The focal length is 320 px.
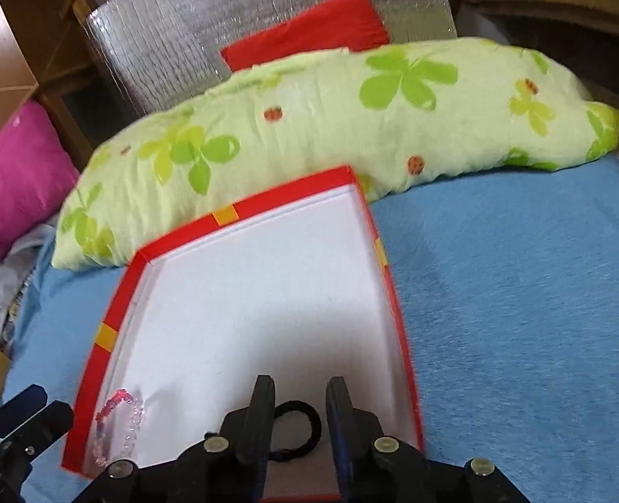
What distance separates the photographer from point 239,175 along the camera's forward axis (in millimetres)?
319

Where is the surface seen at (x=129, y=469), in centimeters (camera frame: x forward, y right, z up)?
(5.8, -4.7, -5.5)

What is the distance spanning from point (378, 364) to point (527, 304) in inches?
4.40

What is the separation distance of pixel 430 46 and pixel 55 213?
860 mm

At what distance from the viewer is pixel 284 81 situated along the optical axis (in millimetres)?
324

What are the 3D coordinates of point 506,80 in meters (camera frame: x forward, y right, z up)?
(0.247, 0.202, 0.187)

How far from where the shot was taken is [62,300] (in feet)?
1.412

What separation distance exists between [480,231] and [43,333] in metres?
0.621

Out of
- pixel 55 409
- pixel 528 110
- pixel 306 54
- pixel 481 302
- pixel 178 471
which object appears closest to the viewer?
pixel 178 471

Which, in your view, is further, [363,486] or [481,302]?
[481,302]

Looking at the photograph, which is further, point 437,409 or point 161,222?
point 161,222

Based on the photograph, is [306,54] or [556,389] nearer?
[556,389]

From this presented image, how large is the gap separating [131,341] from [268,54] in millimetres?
741

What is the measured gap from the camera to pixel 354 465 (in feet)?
0.220

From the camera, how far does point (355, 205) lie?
0.952ft

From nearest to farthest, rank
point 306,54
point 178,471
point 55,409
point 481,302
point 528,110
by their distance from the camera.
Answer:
point 178,471, point 55,409, point 481,302, point 528,110, point 306,54

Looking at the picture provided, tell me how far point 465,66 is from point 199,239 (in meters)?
0.345

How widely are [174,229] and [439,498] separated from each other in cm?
35.8

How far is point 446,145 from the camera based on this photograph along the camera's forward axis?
0.265 metres

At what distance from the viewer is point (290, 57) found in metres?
0.589

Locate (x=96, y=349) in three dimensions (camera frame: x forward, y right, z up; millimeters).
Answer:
(246, -208, -87)

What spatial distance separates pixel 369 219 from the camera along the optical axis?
234 millimetres

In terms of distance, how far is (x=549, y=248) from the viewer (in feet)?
0.656
